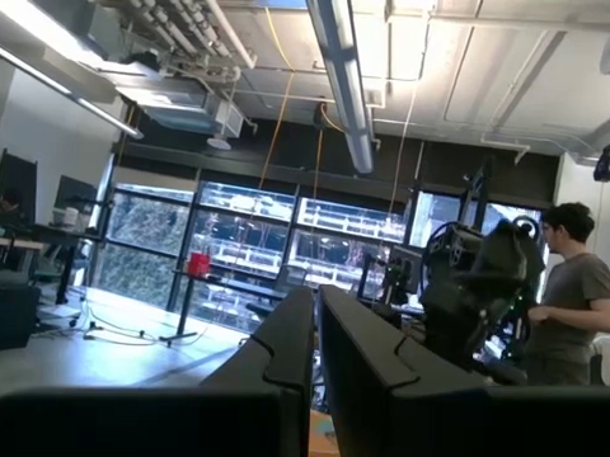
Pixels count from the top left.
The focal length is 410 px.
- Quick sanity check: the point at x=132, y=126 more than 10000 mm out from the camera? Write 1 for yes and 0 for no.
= 0
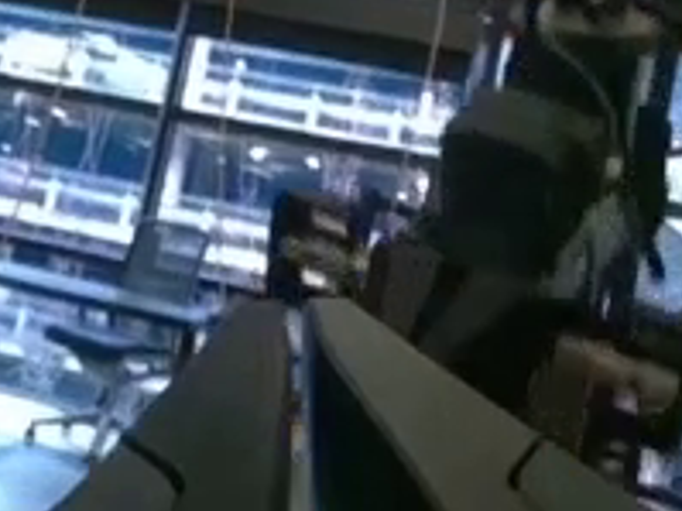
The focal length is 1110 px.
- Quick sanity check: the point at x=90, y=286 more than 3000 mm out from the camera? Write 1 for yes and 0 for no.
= 1
